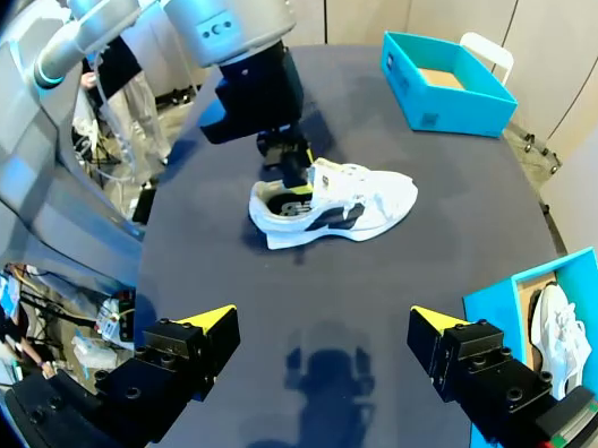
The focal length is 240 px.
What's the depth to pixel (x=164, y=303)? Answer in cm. It's roughly 39.8 cm from the lens.
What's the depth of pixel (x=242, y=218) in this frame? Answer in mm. That's 456 mm.
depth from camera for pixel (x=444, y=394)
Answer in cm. Its depth is about 6.2 cm.
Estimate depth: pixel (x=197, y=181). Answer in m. Roughly 0.516 m from the viewpoint.
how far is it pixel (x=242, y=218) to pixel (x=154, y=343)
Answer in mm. They're about 392 mm apart.
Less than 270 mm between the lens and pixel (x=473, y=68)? no
